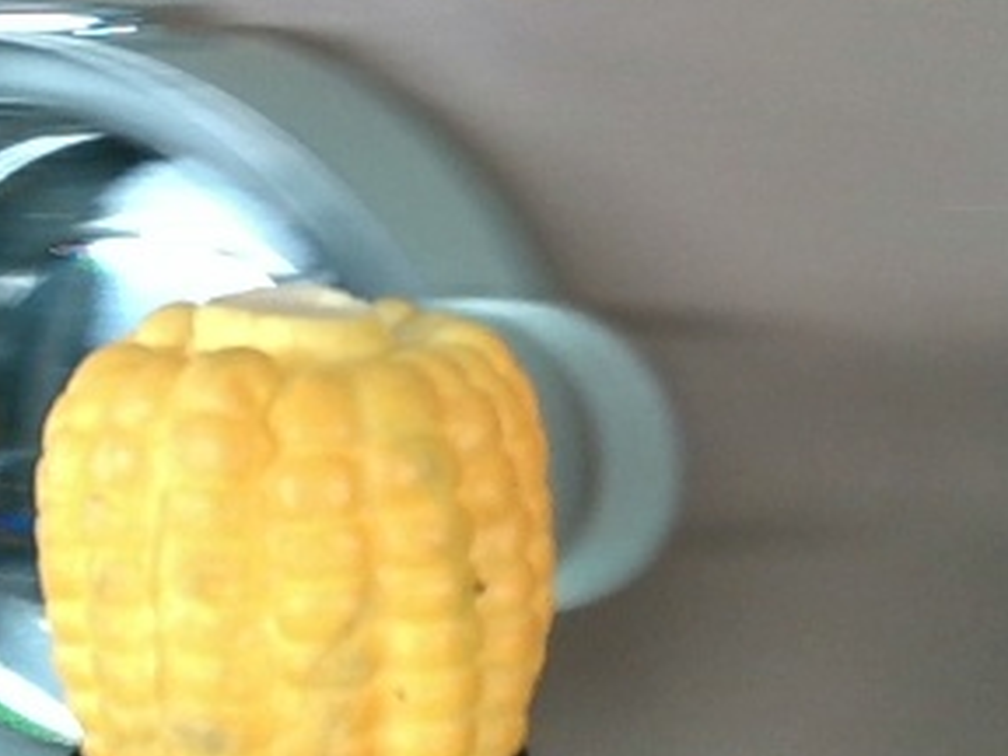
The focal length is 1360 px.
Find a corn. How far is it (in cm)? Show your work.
Pixel: (292, 481)
Opposite edges: (61, 679), (533, 679)
Apparent size = 533 - 61 = 472 px
Physical size ≈ 4.5 cm
Distance from the camera = focal length · physical size / apparent size = 1360 · 4.5 / 472 = 13.0 cm
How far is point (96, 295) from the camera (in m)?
0.396
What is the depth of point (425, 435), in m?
0.125
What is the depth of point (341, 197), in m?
0.328
